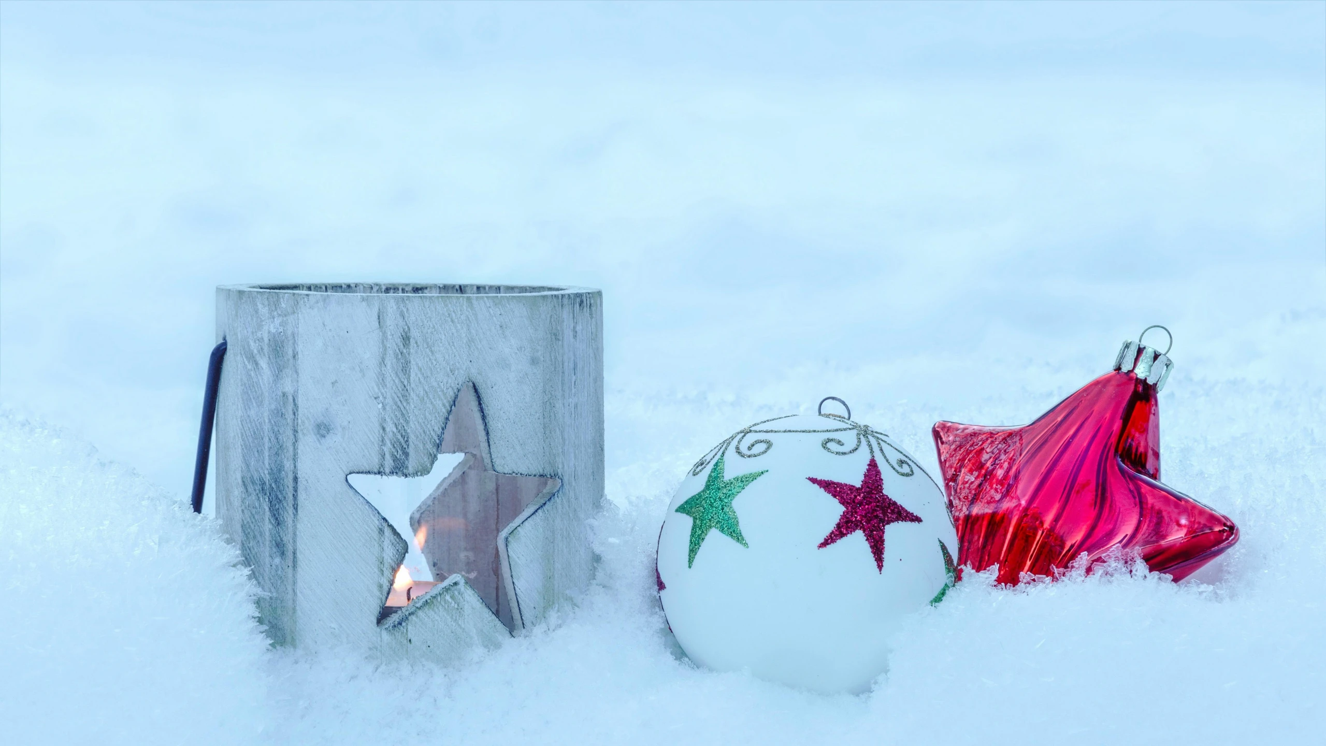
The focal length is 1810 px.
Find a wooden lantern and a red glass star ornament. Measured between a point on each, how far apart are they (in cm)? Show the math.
Wooden lantern: at (399, 424), depth ≈ 47.3 cm
Red glass star ornament: at (1077, 483), depth ≈ 50.1 cm
Offset across the image ≈ 18.5 cm
Depth offset = 50.1 − 47.3 = 2.8 cm
Distance = √(offset across the image² + depth offset²) = √(18.5² + 2.8²) = 18.7 cm
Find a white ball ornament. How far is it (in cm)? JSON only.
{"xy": [804, 551], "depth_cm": 45.5}
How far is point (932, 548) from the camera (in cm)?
46.8
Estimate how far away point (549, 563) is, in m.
0.491
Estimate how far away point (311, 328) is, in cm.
47.3
